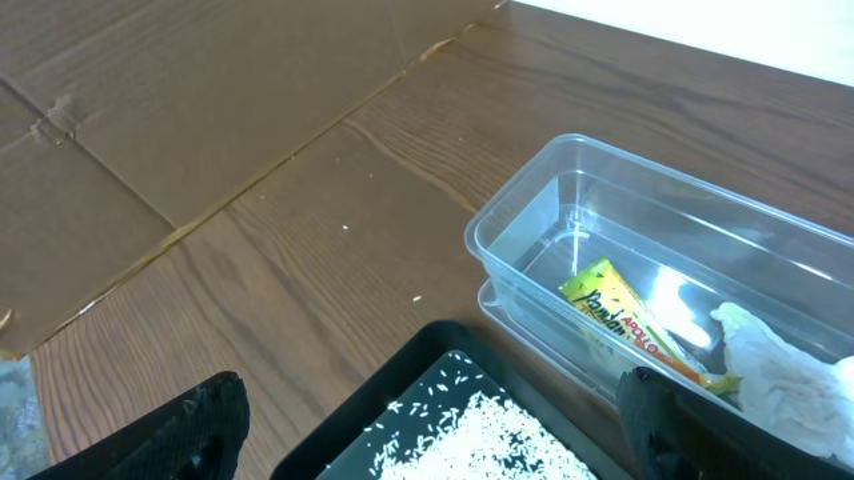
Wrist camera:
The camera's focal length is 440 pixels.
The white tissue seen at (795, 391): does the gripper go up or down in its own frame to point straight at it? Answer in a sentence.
In gripper coordinates, pointing straight at the white tissue seen at (795, 391) requires the gripper to move down.
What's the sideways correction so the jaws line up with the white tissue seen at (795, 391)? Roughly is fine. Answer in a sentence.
My estimate is 23 cm to the right.
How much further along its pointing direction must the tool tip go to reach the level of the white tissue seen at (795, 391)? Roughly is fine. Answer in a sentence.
The white tissue seen at (795, 391) is 13 cm ahead.
